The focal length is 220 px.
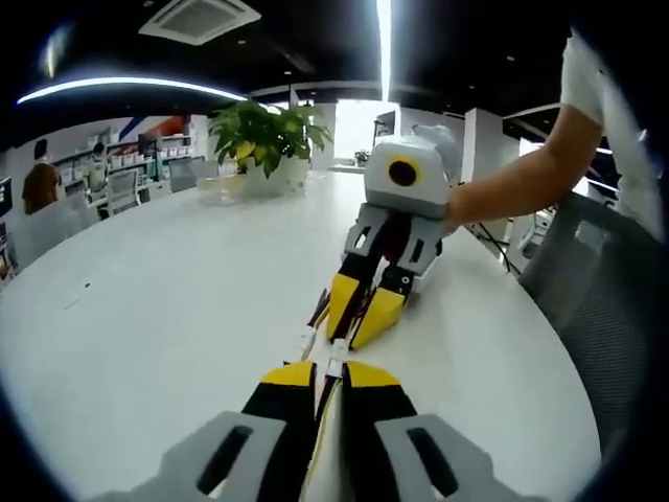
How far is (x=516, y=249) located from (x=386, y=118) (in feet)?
8.334

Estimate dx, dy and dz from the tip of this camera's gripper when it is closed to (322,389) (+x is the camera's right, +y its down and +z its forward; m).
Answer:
(-0.003, 0.025, -0.012)

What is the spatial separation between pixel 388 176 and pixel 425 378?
0.511ft

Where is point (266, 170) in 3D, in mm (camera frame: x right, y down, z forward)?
(-177, -242, 546)

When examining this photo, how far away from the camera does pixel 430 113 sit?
169.70 inches

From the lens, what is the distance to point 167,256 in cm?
25.6

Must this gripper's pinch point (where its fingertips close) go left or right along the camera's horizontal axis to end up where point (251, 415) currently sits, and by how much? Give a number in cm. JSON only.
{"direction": "left", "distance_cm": 2.4}

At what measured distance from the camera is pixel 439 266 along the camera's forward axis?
10.65 inches

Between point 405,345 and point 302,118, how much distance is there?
0.619 m

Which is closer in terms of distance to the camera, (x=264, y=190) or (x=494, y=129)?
(x=264, y=190)

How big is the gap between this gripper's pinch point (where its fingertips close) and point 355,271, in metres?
0.064

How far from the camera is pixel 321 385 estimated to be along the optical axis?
4.61 inches

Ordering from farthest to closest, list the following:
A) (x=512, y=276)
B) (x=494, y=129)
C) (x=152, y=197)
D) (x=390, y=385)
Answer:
(x=494, y=129), (x=152, y=197), (x=512, y=276), (x=390, y=385)

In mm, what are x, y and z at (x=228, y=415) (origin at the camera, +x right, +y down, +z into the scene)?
(-33, 50, 53)

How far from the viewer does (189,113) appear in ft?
13.767

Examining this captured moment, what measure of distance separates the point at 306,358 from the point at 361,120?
579.9 centimetres

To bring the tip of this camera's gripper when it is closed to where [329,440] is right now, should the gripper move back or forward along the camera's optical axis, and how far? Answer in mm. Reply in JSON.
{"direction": "back", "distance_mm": 39}

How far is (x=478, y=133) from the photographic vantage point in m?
3.360

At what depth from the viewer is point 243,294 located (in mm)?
197

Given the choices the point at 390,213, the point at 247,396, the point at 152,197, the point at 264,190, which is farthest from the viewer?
the point at 152,197

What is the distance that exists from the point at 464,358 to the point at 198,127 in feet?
23.480

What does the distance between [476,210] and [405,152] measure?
0.441 ft

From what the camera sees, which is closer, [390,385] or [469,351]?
[390,385]

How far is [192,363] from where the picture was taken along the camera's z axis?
0.118 metres

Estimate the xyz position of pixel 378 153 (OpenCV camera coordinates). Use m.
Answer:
(0.039, -0.088, 0.164)

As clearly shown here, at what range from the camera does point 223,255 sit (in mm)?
268
